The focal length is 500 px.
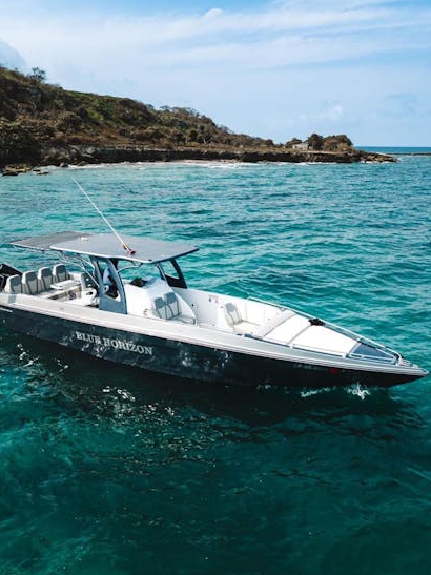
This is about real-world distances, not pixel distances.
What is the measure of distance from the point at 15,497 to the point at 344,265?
17365mm

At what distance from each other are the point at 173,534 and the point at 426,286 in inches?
591

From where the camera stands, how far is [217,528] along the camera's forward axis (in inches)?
303

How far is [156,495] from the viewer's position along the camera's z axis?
8344 mm

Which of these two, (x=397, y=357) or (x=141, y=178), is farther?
(x=141, y=178)

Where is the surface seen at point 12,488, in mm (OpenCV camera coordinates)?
(-3450, 3396, 8506)

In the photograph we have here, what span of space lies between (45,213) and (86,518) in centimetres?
3051

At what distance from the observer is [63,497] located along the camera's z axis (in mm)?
8268

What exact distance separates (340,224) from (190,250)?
73.3 ft

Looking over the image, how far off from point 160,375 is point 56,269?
5677mm

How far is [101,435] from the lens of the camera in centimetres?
990

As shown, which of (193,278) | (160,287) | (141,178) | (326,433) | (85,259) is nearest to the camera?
(326,433)

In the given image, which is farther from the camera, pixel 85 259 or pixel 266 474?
pixel 85 259

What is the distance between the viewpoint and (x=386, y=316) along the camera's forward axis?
1617 centimetres

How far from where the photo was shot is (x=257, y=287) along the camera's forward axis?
19.2 meters

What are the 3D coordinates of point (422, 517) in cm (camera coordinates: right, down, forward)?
(325, 361, 804)

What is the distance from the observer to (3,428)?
10196 millimetres

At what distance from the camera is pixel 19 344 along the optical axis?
14.0 m

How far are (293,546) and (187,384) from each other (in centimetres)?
487

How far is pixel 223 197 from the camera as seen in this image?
47280mm

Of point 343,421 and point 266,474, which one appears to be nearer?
point 266,474

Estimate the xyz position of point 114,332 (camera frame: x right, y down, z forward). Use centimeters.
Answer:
(-247, 109, 1210)

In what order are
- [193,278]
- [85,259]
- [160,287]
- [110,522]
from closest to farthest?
[110,522] → [160,287] → [85,259] → [193,278]
